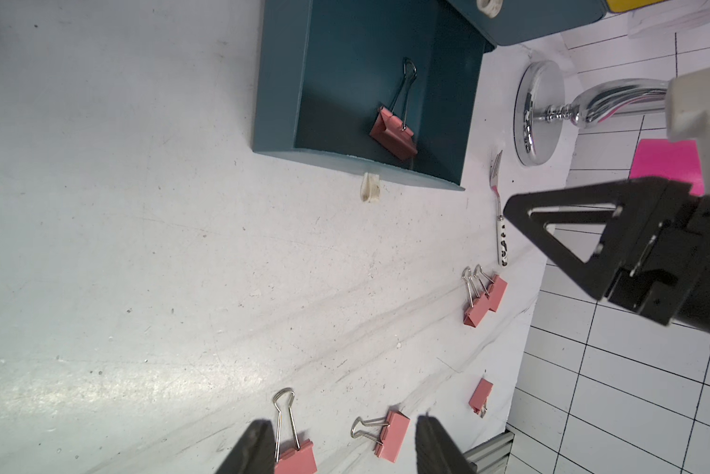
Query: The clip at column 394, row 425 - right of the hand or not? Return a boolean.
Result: true
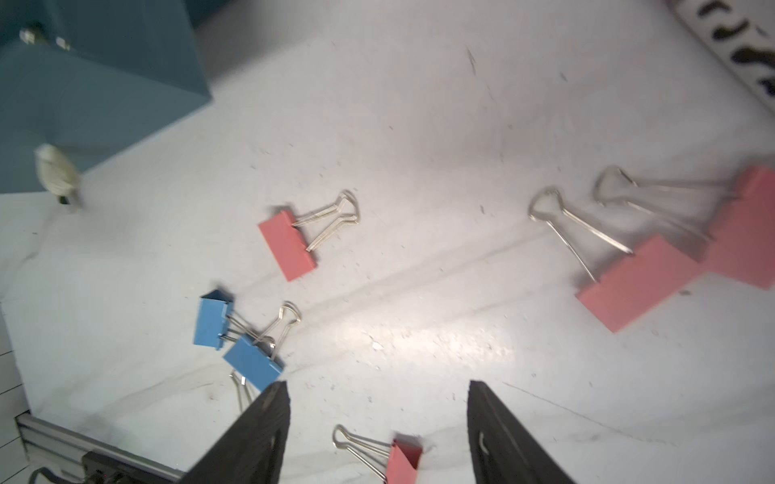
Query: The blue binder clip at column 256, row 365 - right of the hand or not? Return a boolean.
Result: false
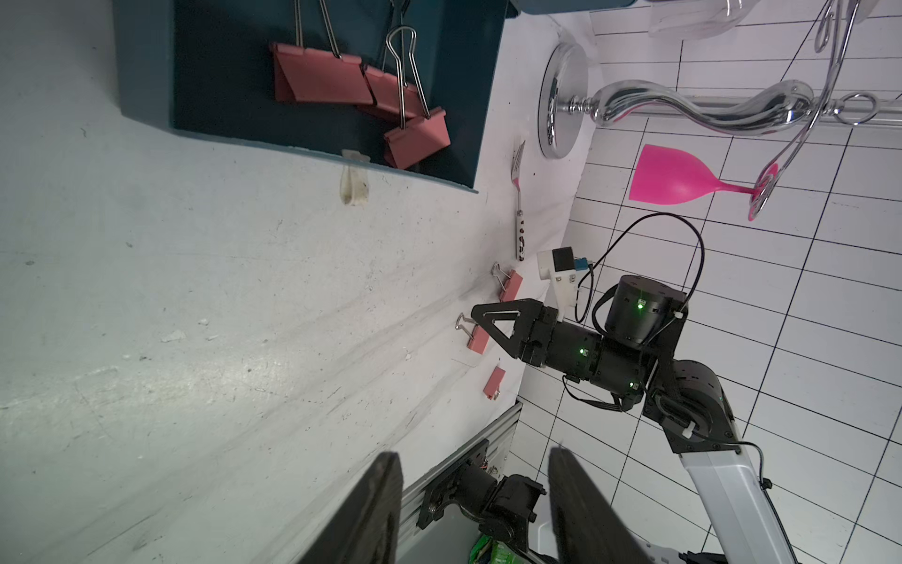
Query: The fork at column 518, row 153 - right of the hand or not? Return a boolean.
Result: true
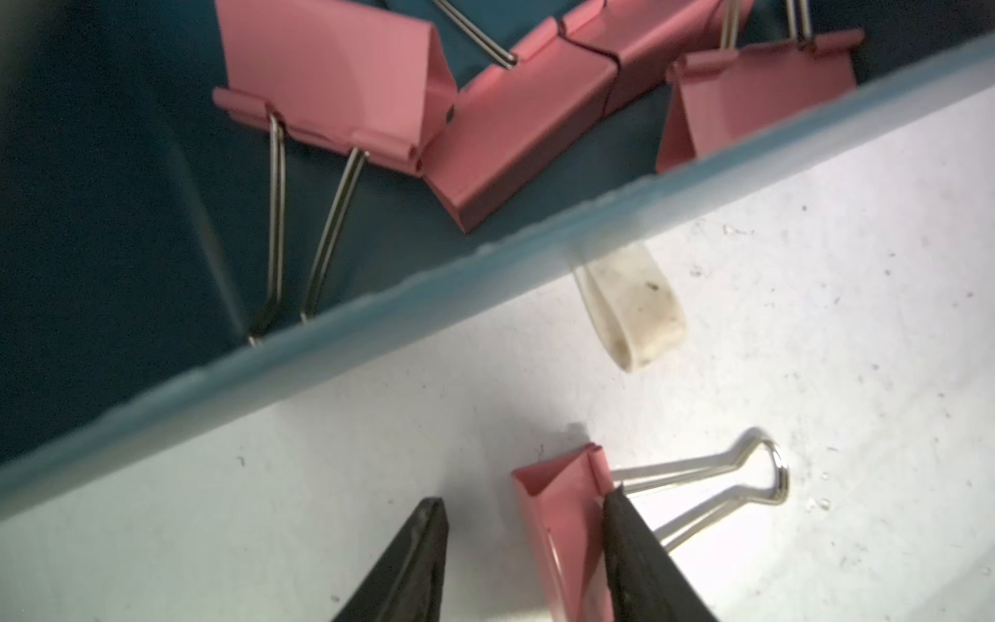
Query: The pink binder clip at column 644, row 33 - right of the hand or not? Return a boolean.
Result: true
